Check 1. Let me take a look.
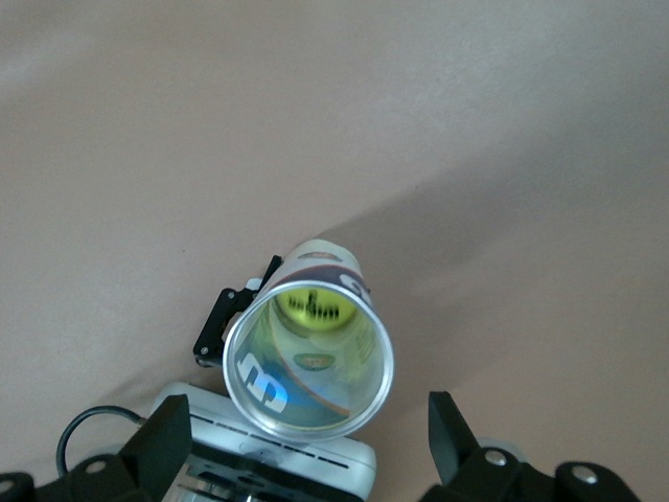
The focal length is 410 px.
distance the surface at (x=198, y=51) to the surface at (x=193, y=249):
6.9 inches
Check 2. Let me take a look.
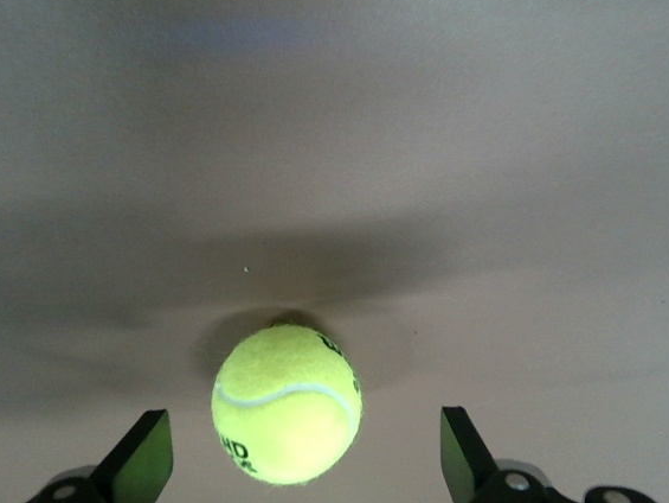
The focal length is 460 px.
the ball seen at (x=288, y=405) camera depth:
7.1 inches
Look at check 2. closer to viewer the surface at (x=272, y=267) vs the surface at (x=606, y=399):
the surface at (x=272, y=267)
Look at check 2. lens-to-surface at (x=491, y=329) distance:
9.2 inches
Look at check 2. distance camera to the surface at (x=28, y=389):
9.3 inches
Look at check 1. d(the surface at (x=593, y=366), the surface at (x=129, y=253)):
18.2 inches
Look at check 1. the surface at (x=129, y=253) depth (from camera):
14.7 inches
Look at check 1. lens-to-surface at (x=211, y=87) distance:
14.1 inches
